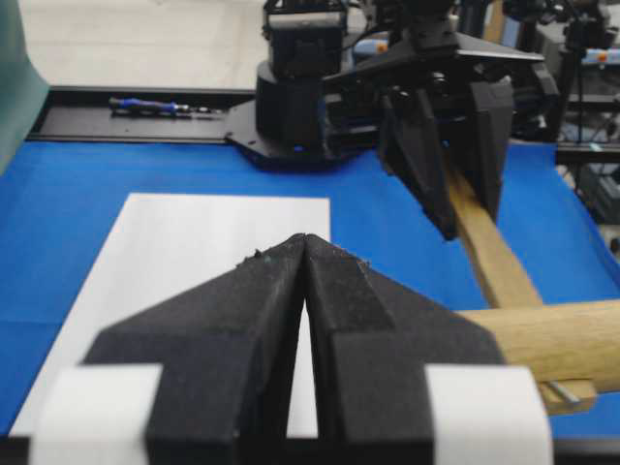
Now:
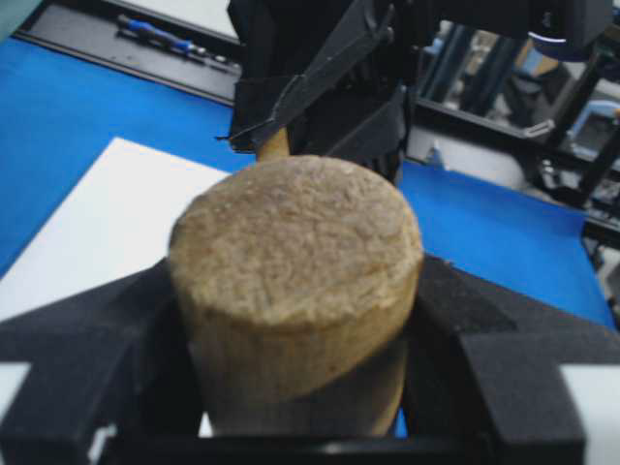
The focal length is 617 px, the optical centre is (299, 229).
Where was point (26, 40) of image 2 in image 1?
[38, 139]
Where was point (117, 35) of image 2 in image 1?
[113, 115]
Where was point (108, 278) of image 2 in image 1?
[151, 299]
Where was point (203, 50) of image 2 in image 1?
[187, 107]
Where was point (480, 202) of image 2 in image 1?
hidden
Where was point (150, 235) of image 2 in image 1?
[177, 259]
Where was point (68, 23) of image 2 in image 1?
[69, 118]
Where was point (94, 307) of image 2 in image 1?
on the gripper
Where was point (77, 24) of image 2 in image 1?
[77, 116]
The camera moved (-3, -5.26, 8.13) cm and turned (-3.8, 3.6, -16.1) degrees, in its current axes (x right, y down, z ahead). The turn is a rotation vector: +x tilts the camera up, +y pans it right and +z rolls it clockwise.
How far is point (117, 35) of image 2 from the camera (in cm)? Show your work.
Match in image 1: (113, 115)
Lens distortion: small
Corrected for the turn = (113, 115) rotated by (3.8, -3.6, 16.1) degrees = (113, 15)
Shift in y = 15 - 35 = -20 px
Pixels from centre = 15 - 229 = -214 px
Depth = (focal length × move down - pixels from centre × move ahead) / shift = (617 × (-5.26) - (-214) × 8.13) / (-20) = (-3245.42 - (-1739.82)) / (-20) = -1505.6 / (-20) = 75.3 cm
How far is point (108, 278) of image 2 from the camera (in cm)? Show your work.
Match in image 1: (151, 299)
Lens distortion: small
Corrected for the turn = (151, 299) rotated by (3.8, -3.6, 16.1) degrees = (102, 209)
Shift in y = 209 - 278 = -69 px
Pixels from centre = 209 - 229 = -20 px
Depth = (focal length × move down - pixels from centre × move ahead) / shift = (617 × (-5.26) - (-20) × 8.13) / (-69) = (-3245.42 - (-162.6)) / (-69) = -3082.82 / (-69) = 44.7 cm
